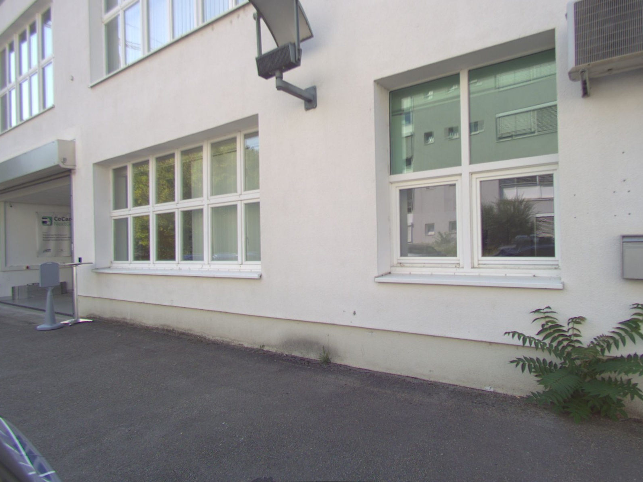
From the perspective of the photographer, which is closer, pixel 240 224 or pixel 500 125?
pixel 500 125

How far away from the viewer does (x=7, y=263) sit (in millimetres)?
13035

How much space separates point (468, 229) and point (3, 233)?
1456cm

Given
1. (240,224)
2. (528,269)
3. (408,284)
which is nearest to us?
(528,269)

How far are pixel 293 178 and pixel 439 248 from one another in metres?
1.96

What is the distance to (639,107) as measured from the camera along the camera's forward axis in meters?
2.90

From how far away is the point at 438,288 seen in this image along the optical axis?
12.7 ft

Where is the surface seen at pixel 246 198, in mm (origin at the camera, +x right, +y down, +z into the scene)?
(-1104, -613, 5939)

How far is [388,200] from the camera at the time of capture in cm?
448

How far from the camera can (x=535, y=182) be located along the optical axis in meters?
3.74

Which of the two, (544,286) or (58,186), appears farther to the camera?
(58,186)

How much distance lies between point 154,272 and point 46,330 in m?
2.08

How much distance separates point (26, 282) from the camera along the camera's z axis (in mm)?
13365

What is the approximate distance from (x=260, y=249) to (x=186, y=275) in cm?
156

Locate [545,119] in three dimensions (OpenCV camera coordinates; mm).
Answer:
(2023, -1063, 3562)

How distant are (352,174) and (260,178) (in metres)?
1.56

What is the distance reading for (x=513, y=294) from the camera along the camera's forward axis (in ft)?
11.3

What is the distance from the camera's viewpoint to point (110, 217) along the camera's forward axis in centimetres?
842

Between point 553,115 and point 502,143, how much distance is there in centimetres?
47

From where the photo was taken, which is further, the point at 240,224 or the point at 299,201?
the point at 240,224

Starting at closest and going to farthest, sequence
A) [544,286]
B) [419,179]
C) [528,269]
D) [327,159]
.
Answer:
[544,286] < [528,269] < [419,179] < [327,159]

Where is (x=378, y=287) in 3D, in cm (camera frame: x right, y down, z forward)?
(62, 48, 426)

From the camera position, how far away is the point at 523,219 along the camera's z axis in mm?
3768
